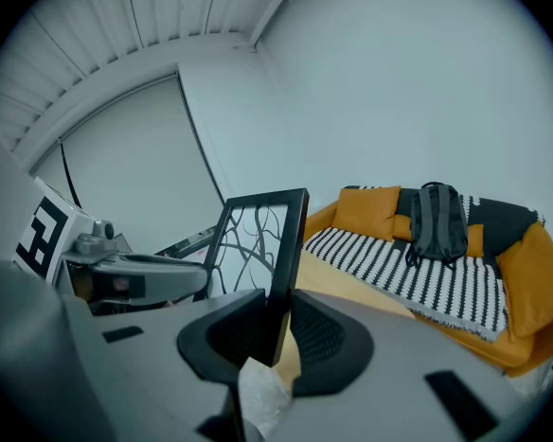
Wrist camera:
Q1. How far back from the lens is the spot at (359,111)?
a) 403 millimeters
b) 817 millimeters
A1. b

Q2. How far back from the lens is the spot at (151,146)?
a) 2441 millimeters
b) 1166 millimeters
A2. b

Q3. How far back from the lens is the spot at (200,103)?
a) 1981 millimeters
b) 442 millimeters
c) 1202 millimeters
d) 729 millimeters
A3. c

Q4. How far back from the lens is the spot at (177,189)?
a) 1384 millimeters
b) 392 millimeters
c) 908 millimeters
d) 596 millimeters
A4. a

